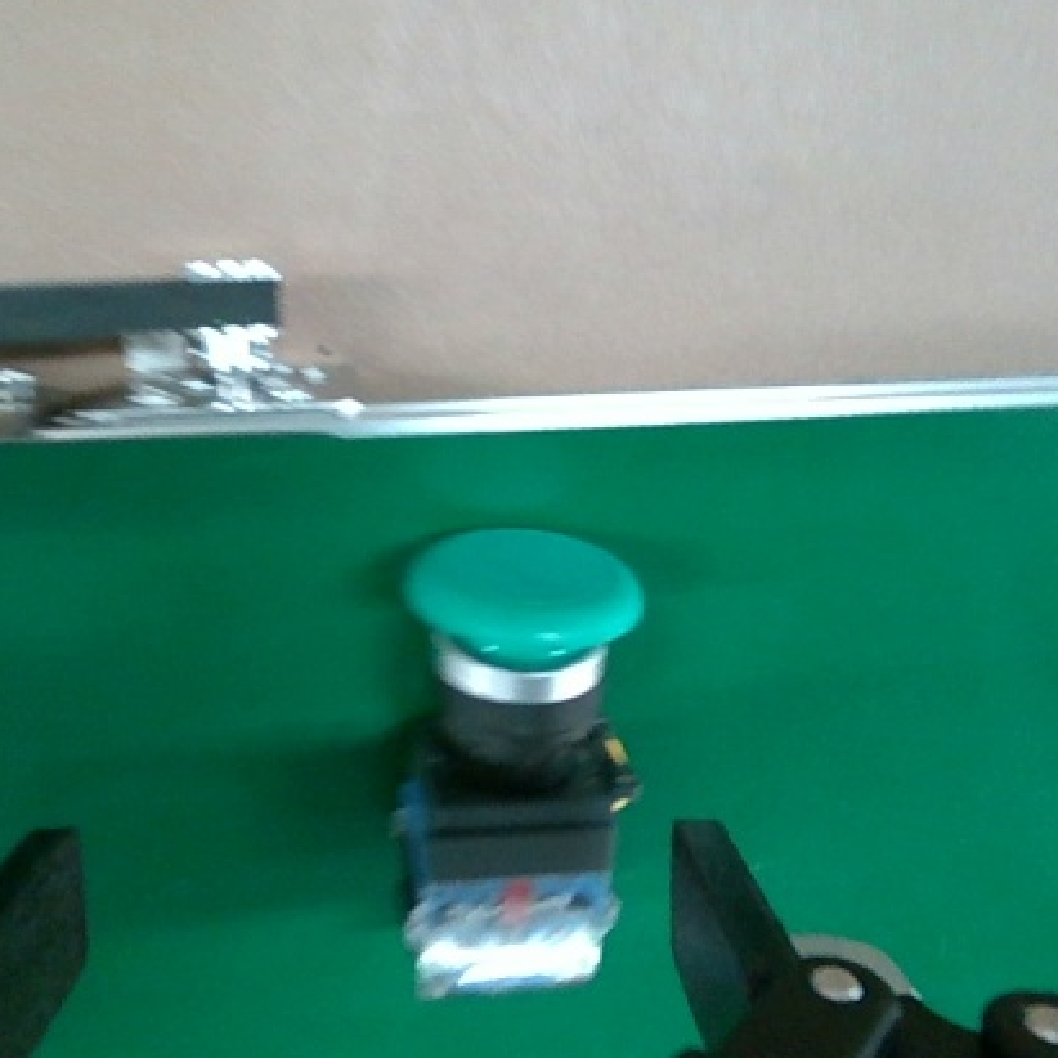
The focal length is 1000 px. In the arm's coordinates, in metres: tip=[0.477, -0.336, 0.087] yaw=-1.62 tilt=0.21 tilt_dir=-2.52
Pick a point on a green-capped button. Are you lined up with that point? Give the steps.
Green-capped button: pixel (526, 598)
Going straight down, the gripper lands at: (373, 763)
Error right in the picture ≈ 0.026 m
Error up in the picture ≈ 0.036 m
Picture right, in the arm's axes = (cos(yaw), sin(yaw)) = (cos(-1.62), sin(-1.62)) = (-0.049, -0.999)
Picture up, in the arm's axes = (-sin(yaw), cos(yaw)) = (0.999, -0.049)
Move = error right * picture right + error up * picture up = 0.026 * (-0.049, -0.999) + 0.036 * (0.999, -0.049) = (0.035, -0.028) m
New position = tip + move = (0.477, -0.336) + (0.035, -0.028) = (0.512, -0.364) m
Distance to move = sqrt(0.035^2 + (-0.028)^2) = 0.045 m
Lined up (within 0.02 m)? 0.045 >= 0.02, so no
